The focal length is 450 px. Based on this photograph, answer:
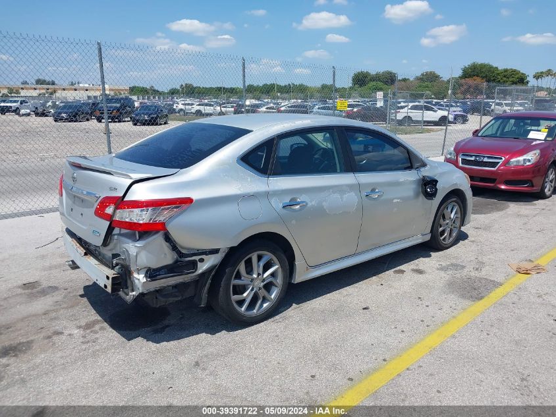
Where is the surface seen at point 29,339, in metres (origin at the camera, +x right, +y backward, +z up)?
(-1.96, -3.56, -1.04)

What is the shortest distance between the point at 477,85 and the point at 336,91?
11.3 metres

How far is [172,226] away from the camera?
3.17 m

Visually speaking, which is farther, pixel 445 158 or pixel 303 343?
pixel 445 158

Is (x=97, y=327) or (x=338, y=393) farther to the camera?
(x=97, y=327)

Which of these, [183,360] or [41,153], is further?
[41,153]

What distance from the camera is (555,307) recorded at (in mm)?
4193

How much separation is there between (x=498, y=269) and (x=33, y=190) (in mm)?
8482

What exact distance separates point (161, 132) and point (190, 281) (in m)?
1.86

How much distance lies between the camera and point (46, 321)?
3854 millimetres

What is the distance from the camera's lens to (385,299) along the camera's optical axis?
434 centimetres

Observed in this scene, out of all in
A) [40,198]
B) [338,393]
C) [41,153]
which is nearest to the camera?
[338,393]

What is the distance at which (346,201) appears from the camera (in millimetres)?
4223

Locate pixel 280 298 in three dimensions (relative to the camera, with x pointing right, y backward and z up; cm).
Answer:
(3, -396, -79)

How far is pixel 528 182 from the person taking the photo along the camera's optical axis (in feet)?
27.8

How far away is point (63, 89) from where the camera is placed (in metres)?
7.67

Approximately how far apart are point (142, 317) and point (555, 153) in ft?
27.4

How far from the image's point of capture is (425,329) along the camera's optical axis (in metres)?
3.79

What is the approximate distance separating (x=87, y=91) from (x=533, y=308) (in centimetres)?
728

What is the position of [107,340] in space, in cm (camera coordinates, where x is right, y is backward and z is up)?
(-135, -356, -105)

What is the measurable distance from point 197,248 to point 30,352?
4.91ft

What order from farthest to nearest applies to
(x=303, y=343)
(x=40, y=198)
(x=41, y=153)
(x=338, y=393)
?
(x=41, y=153), (x=40, y=198), (x=303, y=343), (x=338, y=393)

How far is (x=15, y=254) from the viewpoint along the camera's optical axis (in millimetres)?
5326
